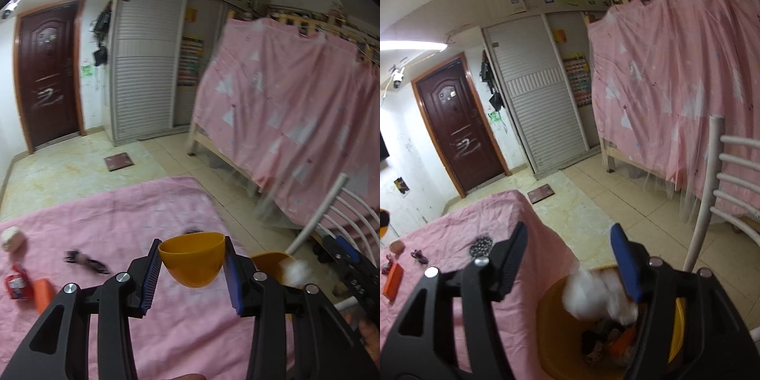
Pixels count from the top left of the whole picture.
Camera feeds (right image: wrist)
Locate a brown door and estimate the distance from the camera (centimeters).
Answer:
(460, 123), 215.2 centimeters

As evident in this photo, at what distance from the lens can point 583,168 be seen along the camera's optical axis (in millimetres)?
2109

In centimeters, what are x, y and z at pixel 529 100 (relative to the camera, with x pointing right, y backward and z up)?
(-45.2, -178.7, 98.0)

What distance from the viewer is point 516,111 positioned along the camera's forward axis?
1.78 metres

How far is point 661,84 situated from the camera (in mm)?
883

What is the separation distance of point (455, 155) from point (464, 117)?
0.57 m

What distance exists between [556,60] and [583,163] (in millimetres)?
1329

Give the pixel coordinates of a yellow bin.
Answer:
(554, 327)

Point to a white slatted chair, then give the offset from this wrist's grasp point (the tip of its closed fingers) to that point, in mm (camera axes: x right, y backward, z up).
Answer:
(714, 160), offset (259, -111, 82)

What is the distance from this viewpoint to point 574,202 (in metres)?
1.61

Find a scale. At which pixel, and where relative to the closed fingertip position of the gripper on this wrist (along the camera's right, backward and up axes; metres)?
[541, 194], offset (-0.306, -1.773, -0.010)

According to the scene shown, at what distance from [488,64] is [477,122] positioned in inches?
39.37

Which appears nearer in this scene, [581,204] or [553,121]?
[581,204]

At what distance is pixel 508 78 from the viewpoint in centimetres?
159.1

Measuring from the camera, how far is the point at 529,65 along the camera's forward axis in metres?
1.61

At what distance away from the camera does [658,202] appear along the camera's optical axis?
1265 mm

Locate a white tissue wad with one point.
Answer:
[595,295]

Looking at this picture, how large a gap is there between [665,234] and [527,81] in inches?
76.65

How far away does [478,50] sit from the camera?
1685 mm

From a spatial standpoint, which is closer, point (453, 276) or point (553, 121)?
point (453, 276)

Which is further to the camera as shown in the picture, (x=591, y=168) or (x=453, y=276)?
(x=591, y=168)

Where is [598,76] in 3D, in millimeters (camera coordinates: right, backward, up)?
(252, -1338, 996)
